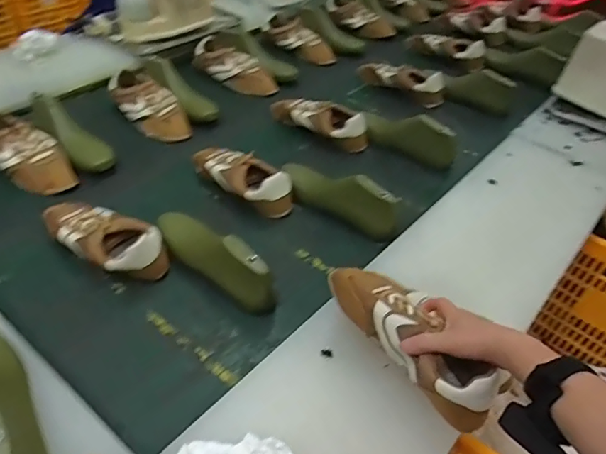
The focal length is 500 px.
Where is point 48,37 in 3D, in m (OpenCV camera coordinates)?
(-0.629, -0.468, 1.261)

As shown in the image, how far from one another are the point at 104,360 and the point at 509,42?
1.616m

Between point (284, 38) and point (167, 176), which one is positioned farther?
point (284, 38)

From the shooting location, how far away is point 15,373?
56.6 cm

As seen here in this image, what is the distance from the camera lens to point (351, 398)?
62.9 centimetres

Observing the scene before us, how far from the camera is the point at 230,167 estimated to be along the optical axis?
0.942 metres

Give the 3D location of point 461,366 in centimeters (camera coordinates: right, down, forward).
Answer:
(18.7, 16.4, 58.5)

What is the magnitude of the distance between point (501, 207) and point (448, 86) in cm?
48.4

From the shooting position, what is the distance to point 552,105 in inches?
48.26

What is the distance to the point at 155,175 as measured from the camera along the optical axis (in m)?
1.006

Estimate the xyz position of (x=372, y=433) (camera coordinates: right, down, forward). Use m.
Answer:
(0.085, 0.253, 0.603)

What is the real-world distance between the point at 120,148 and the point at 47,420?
0.627 m

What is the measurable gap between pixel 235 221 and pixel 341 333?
364mm

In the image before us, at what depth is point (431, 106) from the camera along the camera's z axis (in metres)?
1.319

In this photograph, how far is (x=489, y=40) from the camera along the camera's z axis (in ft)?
5.883

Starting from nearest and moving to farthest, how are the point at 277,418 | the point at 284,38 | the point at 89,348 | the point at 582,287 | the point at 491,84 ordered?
the point at 277,418
the point at 89,348
the point at 582,287
the point at 491,84
the point at 284,38

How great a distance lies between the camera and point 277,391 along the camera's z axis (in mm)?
625

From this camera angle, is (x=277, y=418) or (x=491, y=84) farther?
(x=491, y=84)

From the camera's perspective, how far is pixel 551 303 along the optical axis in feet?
3.883

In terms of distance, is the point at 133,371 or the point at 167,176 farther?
the point at 167,176

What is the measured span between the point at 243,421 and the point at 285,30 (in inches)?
46.65

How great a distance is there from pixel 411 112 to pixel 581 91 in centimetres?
41.7

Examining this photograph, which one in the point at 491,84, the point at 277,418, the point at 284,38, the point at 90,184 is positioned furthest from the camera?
the point at 284,38
